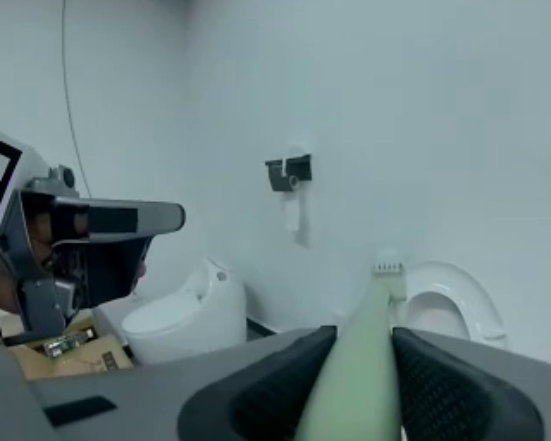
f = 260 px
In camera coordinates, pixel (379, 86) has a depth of 0.77 metres.
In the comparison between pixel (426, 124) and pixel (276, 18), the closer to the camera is pixel (426, 124).
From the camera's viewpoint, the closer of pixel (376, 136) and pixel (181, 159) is pixel (376, 136).
